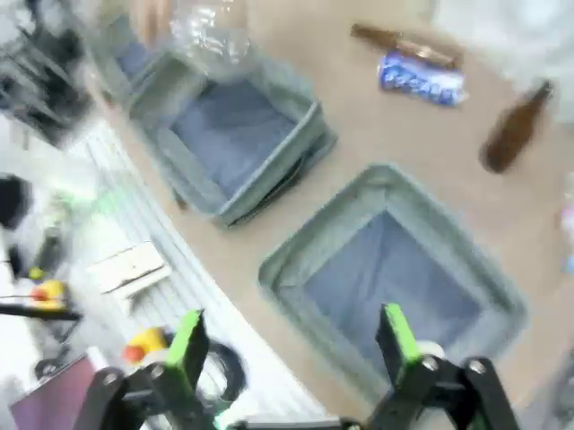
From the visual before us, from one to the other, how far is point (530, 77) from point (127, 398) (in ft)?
2.081

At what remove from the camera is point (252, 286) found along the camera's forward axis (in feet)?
1.510

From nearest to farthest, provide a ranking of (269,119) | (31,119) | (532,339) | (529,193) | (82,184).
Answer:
(532,339)
(529,193)
(269,119)
(82,184)
(31,119)

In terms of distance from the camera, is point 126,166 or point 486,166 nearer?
point 486,166

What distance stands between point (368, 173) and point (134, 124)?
39.5 centimetres

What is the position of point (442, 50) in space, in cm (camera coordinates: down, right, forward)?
(-30.2, 27.4, 46.6)

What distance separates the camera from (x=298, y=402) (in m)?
0.547

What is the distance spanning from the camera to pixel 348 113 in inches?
19.28

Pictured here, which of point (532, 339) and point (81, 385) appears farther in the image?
point (81, 385)

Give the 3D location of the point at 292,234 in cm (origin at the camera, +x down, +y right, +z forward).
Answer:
(1.4, 0.7, 37.4)

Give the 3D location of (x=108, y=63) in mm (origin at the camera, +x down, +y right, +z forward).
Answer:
(-402, -452, 658)

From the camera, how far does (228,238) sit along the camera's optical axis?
1.601 ft

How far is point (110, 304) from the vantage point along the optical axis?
0.678 metres

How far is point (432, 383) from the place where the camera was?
0.084m

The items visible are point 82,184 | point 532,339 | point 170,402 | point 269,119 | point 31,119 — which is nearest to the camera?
point 170,402

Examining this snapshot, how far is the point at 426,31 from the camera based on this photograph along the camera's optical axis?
49.5 centimetres

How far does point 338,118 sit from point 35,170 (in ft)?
2.332

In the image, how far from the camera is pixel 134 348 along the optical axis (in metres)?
0.545

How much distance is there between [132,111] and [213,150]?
6.57 inches

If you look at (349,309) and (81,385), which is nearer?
(349,309)

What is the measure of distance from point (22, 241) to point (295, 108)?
0.939 metres

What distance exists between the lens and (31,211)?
0.801 meters

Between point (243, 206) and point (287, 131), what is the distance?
15.6 centimetres
